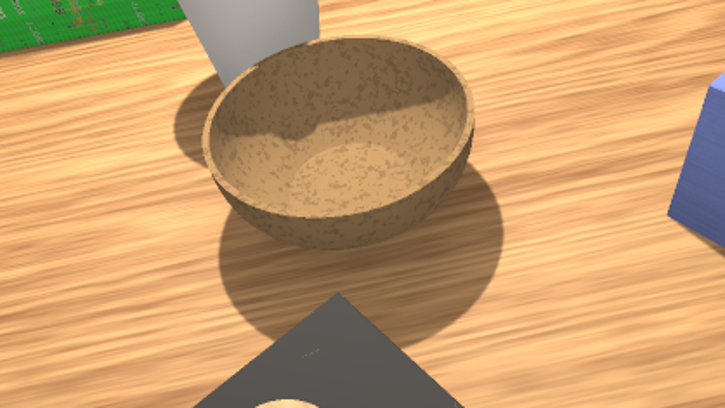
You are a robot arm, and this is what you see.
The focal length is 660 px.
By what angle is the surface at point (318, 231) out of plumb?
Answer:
~6 deg
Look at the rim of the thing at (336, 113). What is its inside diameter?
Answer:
~10.2 centimetres
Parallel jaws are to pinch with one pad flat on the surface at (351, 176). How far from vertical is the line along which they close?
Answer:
~0 deg
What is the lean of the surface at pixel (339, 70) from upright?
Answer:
~15 deg
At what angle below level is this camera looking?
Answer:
~47 deg
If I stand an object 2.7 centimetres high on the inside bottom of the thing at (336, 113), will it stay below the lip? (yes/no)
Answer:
Yes
